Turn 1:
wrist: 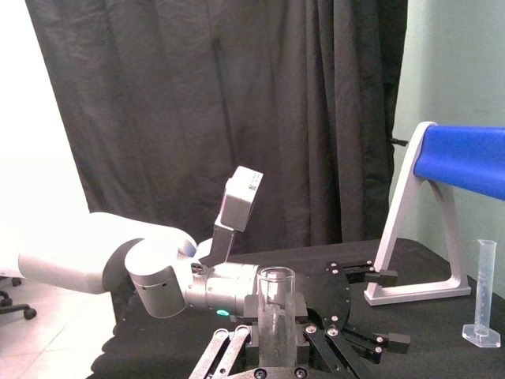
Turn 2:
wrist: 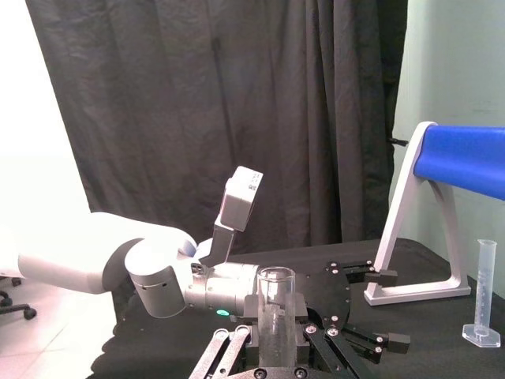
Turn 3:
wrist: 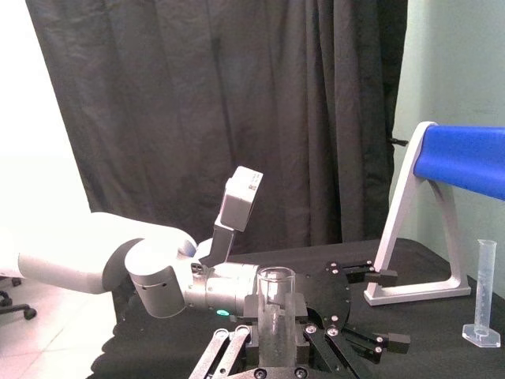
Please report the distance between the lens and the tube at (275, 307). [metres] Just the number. 0.14
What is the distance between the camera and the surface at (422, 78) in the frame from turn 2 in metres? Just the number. 1.06
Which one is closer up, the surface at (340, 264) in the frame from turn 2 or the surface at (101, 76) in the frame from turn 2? surface at (340, 264) in the frame from turn 2
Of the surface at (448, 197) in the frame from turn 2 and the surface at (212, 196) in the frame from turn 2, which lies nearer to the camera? surface at (448, 197) in the frame from turn 2
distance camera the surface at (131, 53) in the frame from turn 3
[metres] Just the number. 1.15
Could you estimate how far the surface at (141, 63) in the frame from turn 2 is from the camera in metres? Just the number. 1.15
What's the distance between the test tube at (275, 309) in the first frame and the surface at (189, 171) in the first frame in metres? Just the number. 1.12
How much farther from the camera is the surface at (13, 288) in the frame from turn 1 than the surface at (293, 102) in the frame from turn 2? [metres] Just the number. 1.05
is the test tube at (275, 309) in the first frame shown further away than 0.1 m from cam yes
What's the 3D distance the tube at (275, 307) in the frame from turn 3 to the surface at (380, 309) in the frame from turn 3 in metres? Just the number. 0.40
